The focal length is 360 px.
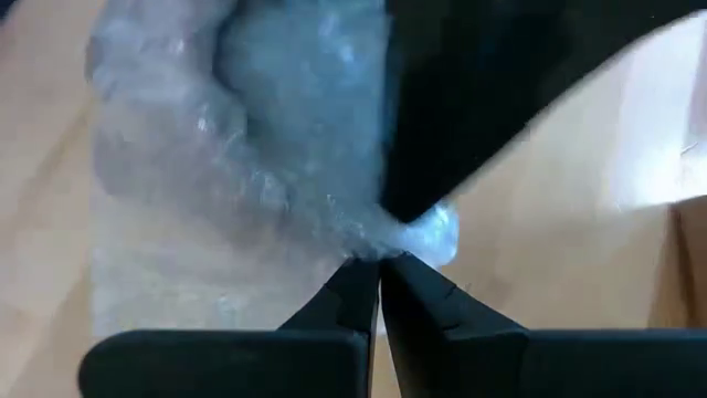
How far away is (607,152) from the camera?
18.8 centimetres

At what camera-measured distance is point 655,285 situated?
0.573ft

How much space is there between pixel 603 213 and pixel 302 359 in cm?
19.5

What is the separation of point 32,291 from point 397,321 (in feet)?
0.515

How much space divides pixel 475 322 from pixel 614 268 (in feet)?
0.510

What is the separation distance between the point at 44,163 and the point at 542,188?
22.9 centimetres

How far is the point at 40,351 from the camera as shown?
0.142m

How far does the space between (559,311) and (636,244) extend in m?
0.055

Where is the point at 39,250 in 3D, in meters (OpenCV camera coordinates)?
(-0.133, 0.021, 0.150)

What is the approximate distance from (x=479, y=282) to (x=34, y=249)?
194 millimetres

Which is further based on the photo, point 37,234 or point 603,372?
point 37,234

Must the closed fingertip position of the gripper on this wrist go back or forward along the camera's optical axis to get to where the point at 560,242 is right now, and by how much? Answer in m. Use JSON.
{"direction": "forward", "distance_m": 0.062}

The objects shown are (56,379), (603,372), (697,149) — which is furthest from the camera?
(697,149)

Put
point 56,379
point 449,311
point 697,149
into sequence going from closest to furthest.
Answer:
point 449,311
point 56,379
point 697,149

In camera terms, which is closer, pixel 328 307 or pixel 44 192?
pixel 328 307

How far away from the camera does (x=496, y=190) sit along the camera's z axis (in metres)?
0.175

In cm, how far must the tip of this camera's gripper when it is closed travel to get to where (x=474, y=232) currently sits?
7.6

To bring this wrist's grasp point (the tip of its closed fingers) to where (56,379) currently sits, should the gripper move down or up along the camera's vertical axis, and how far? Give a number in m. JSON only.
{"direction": "down", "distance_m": 0.052}

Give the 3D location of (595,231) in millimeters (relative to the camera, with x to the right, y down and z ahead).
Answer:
(120, 15, 176)

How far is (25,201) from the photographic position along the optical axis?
150 mm

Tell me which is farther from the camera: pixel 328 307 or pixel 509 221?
pixel 509 221

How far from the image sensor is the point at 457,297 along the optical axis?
0.229 feet

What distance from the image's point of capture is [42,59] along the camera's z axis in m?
0.160

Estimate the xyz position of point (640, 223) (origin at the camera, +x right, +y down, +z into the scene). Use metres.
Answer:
(0.146, 0.012, 0.180)

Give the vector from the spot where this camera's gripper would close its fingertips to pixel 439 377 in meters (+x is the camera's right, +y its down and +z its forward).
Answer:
(0.003, 0.010, -0.053)

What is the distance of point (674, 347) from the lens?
0.034 metres

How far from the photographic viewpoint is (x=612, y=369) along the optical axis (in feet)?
0.113
